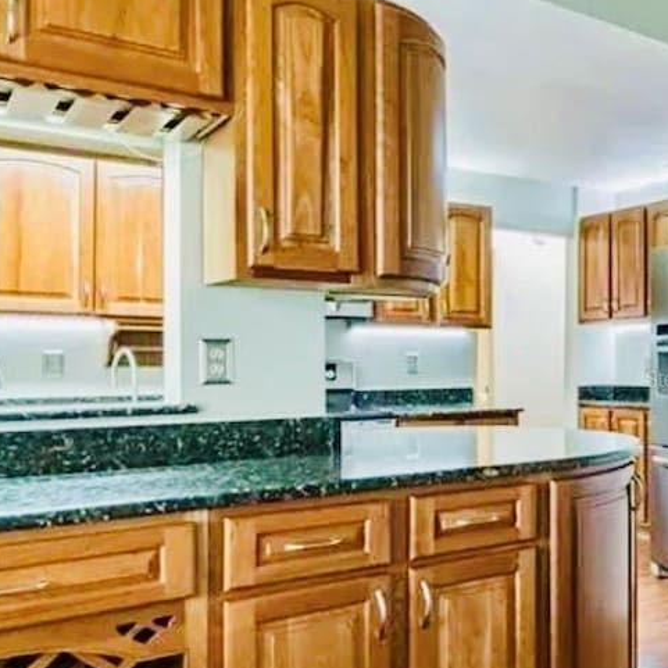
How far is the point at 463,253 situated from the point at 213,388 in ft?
11.7

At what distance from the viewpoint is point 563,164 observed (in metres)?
5.73

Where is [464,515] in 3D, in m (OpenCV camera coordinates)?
(0.31, 0.44, 2.10)

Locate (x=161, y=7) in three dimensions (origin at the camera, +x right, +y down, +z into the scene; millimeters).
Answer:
(-407, -769, 2092)

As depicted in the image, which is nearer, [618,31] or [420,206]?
[420,206]

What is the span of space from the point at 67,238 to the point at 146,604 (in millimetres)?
1690

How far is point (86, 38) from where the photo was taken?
1973 millimetres

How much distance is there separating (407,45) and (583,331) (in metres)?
4.23

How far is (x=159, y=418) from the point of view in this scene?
232 centimetres

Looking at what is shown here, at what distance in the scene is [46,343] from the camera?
3.10 metres

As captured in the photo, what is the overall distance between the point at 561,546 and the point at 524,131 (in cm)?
319

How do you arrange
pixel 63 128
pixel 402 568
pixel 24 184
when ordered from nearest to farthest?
1. pixel 402 568
2. pixel 63 128
3. pixel 24 184

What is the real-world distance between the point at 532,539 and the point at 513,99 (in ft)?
9.07

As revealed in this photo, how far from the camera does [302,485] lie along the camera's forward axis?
1.85 metres

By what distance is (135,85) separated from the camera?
204cm

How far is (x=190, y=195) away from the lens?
2408 millimetres

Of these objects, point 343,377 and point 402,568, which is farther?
point 343,377

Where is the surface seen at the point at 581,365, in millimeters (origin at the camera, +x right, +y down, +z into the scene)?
(1767, 232, 6304)

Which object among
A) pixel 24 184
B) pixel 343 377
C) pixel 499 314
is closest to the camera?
pixel 24 184

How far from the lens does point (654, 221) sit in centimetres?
570

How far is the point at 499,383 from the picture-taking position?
684 centimetres

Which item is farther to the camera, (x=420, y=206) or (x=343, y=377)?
(x=343, y=377)

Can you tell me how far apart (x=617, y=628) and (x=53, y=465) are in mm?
1650
